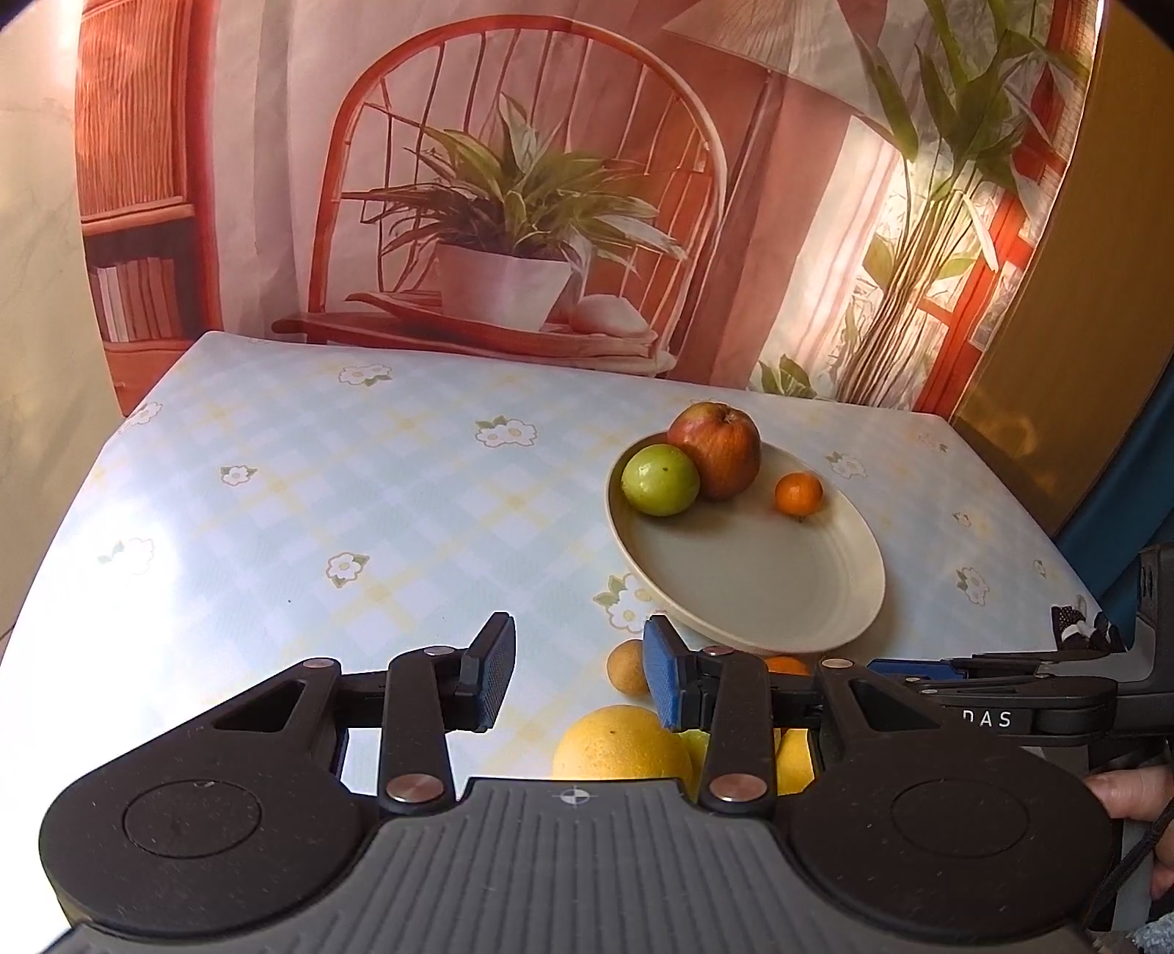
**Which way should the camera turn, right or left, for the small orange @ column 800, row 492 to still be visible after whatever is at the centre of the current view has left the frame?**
right

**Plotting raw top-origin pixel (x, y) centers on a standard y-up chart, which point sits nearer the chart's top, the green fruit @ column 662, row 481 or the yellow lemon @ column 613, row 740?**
the yellow lemon

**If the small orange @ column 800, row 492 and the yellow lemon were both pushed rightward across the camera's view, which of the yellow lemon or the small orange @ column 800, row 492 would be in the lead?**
the small orange

